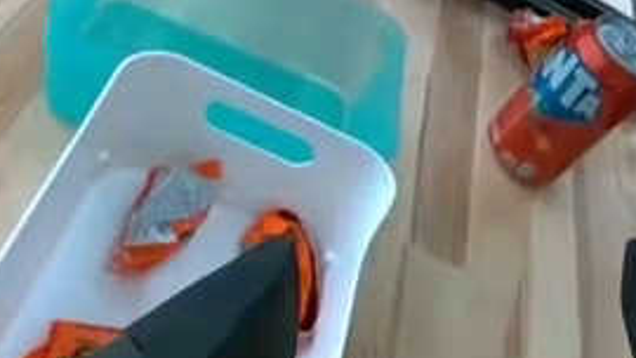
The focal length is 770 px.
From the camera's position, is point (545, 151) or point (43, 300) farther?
point (545, 151)

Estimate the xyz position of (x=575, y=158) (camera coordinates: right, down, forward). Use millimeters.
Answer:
(179, -14, 513)

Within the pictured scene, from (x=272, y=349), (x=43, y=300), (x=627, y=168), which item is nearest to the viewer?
(x=272, y=349)

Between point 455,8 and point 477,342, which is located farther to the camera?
point 455,8

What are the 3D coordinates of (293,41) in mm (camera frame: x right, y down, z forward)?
(-15, -89, 496)

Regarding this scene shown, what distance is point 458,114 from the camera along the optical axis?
559 mm

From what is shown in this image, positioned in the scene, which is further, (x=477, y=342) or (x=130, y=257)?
(x=477, y=342)

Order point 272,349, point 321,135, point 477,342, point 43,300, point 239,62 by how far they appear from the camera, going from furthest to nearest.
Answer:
point 239,62, point 477,342, point 321,135, point 43,300, point 272,349

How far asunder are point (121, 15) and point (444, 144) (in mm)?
228

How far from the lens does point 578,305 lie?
0.494 metres

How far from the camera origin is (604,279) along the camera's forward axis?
1.710ft

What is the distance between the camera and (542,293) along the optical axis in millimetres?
487

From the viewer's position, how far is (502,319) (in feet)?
1.509

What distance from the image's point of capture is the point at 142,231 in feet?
1.169

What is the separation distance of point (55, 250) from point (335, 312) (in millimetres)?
131

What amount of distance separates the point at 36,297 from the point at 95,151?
68mm

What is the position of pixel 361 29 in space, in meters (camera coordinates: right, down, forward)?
(0.029, -0.095, 0.482)

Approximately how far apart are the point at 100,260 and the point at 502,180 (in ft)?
0.944

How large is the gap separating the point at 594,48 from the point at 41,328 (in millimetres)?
347

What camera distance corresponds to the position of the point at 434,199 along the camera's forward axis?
1.629 ft

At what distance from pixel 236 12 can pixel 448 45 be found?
0.647 feet

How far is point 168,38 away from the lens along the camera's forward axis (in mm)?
484

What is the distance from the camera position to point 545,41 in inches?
24.59
